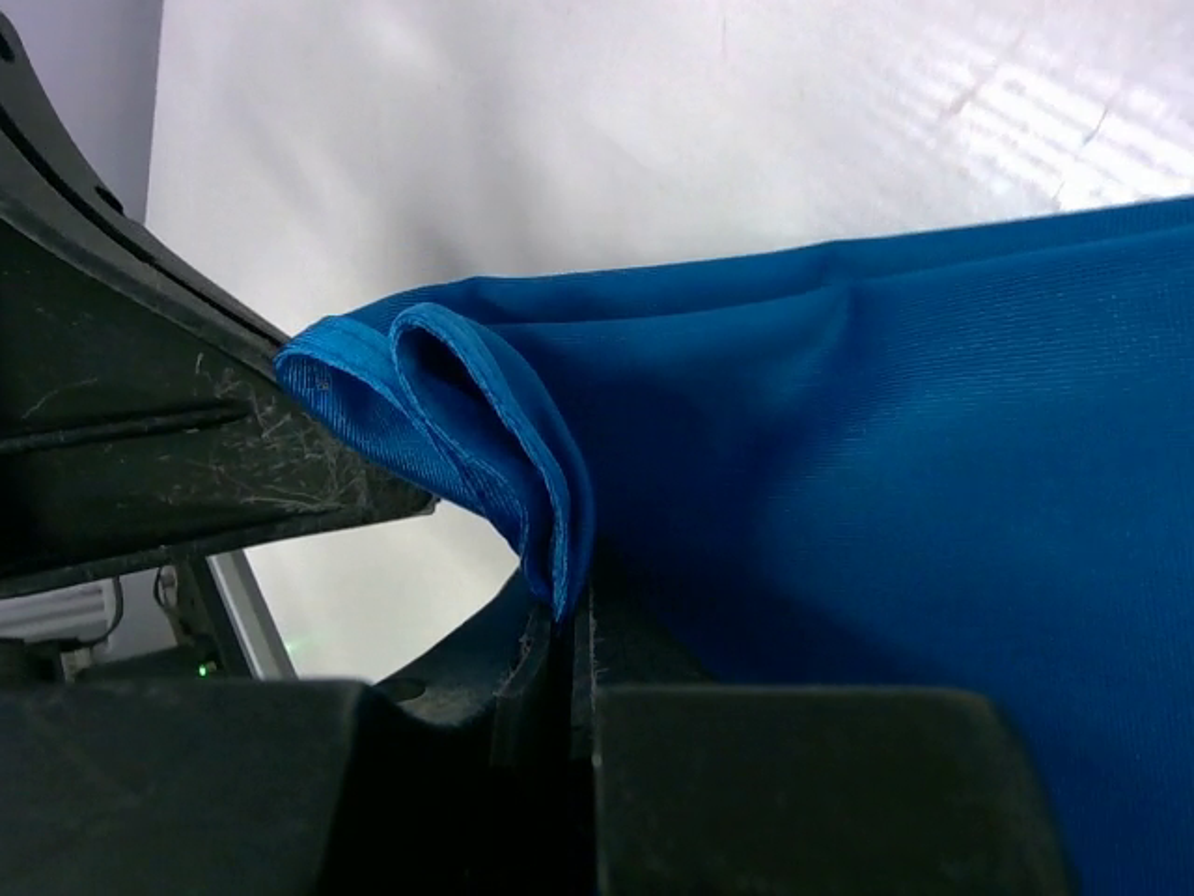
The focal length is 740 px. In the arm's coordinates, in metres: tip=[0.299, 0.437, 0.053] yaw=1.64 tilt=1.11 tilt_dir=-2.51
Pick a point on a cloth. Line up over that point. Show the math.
Cloth: pixel (881, 462)
Where the gripper would land: (645, 539)
Error right in the image ~ 0.056 m
Error up in the image ~ 0.018 m
Image right, in the arm's axes = (cos(yaw), sin(yaw)) = (cos(1.64), sin(1.64)) = (-0.069, 0.998)
Image up, in the arm's axes = (-sin(yaw), cos(yaw)) = (-0.998, -0.069)
Move = error right * image right + error up * image up = 0.056 * (-0.069, 0.998) + 0.018 * (-0.998, -0.069) = (-0.022, 0.055) m
Goal = tip + move = (0.299, 0.437) + (-0.022, 0.055) = (0.277, 0.492) m
Length of the move = sqrt((-0.022)**2 + 0.055**2) = 0.059 m
Already lined up (within 0.02 m)? 0.059 >= 0.02, so no
